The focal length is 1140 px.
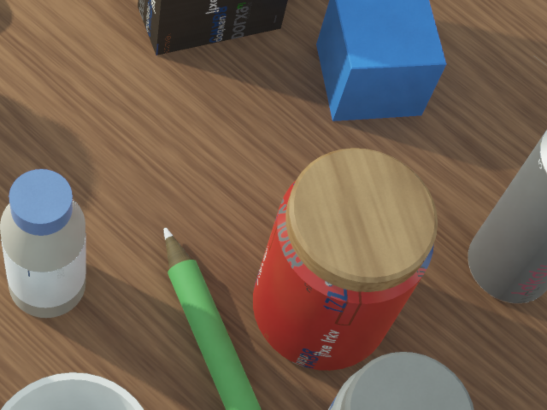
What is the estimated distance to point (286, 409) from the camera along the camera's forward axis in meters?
0.628

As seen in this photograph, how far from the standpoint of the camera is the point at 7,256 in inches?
22.95

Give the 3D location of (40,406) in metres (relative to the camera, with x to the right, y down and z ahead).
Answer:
(-0.105, 0.091, 0.513)

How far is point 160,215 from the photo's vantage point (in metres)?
0.673

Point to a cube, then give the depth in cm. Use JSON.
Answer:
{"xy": [379, 58], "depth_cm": 67.6}

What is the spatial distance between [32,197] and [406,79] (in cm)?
25.2

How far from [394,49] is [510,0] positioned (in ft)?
0.494

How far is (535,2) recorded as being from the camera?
2.595 feet

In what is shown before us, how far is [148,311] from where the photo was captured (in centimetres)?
64.4

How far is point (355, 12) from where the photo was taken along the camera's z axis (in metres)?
0.689

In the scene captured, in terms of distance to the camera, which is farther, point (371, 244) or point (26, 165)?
point (26, 165)

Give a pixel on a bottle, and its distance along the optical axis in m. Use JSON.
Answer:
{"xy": [44, 244], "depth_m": 0.562}

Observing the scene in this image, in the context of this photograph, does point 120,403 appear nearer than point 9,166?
Yes

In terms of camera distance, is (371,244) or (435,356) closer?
(371,244)

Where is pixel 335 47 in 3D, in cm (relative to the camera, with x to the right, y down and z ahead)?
(3.8, -9.7, 70.0)

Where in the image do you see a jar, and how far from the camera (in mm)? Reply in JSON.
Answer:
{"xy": [344, 258], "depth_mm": 539}

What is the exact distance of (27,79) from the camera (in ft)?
2.308

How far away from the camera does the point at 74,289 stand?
2.025 ft

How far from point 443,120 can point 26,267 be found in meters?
0.295

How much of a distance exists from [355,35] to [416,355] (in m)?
0.248
